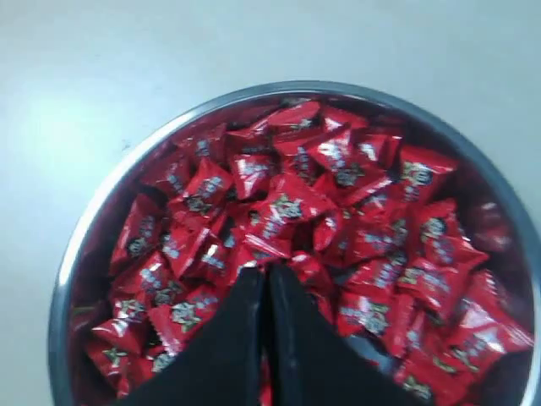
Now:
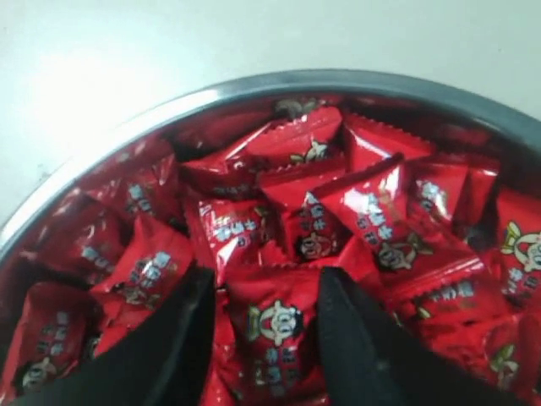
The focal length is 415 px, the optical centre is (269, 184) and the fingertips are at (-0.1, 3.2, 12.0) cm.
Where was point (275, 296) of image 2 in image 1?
[281, 195]
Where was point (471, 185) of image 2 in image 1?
[388, 144]
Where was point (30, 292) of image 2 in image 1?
[136, 198]
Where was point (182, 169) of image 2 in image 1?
[227, 135]
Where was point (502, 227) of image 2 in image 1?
[402, 164]
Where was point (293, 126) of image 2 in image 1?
[292, 111]
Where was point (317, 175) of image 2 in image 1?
[304, 138]
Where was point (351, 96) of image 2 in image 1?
[324, 95]
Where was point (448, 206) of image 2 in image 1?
[375, 154]
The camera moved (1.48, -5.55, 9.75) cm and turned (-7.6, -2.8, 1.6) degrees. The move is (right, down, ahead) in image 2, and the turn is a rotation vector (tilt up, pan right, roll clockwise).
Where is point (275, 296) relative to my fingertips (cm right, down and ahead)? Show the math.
Same point in image 1: (281, 195)
Lens distortion: small
Without the rotation = (281, 195) rotated by (7.6, 2.8, -1.6) degrees = (301, 139)
Parallax in y = 139 - 296 = -157 px
Pixels from centre = 139 - 184 = -45 px
Depth = (focal length * move down - pixels from centre * move ahead) / parallax = (415 * (-5.55) - (-45) * 9.75) / (-157) = (-2303.25 - (-438.75)) / (-157) = -1864.5 / (-157) = 11.9 cm
Right of the camera = (x - centre x) * depth / focal length = (275 - 269) * 11.9 / 415 = 0.2 cm
Down from the camera = (y - centre y) * depth / focal length = (296 - 184) * 11.9 / 415 = 3.2 cm
From the fingertips = (right, down, depth) - fingertips = (0.2, 3.2, 11.9) - (-0.1, 3.2, 12.0) = (0.3, 0.0, -0.1) cm
Between the fingers? yes
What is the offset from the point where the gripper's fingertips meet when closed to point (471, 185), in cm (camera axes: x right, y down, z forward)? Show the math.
Same point in image 1: (388, 144)
Lens distortion: small
Without the rotation = (388, 144) rotated by (7.6, 2.8, -1.6) degrees = (411, 83)
Parallax in y = 83 - 185 = -102 px
Pixels from centre = 83 - 184 = -101 px
Depth = (focal length * move down - pixels from centre * move ahead) / parallax = (415 * (-5.55) - (-101) * 9.75) / (-102) = (-2303.25 - (-984.75)) / (-102) = -1318.5 / (-102) = 12.9 cm
Right of the camera = (x - centre x) * depth / focal length = (471 - 269) * 12.9 / 415 = 6.3 cm
Down from the camera = (y - centre y) * depth / focal length = (185 - 184) * 12.9 / 415 = 0.0 cm
From the fingertips = (right, down, depth) - fingertips = (6.3, 0.0, 12.9) - (-0.1, 3.2, 12.0) = (6.4, -3.2, 0.9) cm
Between the fingers? no
